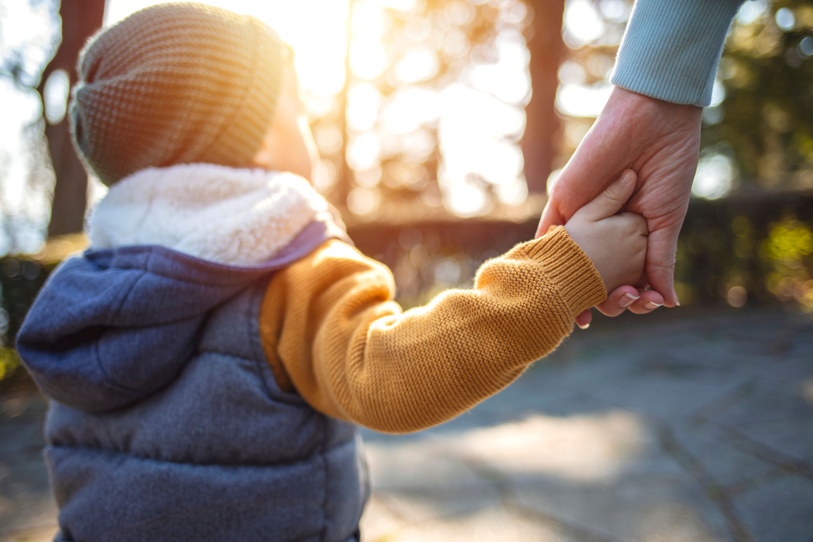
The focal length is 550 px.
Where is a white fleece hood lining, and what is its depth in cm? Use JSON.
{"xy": [207, 211], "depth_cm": 42.6}
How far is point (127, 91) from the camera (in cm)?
43.8
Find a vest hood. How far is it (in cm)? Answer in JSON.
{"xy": [161, 276], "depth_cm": 39.0}
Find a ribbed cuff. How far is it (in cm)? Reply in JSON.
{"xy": [568, 270], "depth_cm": 32.8}
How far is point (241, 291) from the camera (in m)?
0.44
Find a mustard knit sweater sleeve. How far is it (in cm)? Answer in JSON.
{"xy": [418, 344], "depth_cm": 33.9}
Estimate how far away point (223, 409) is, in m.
0.40
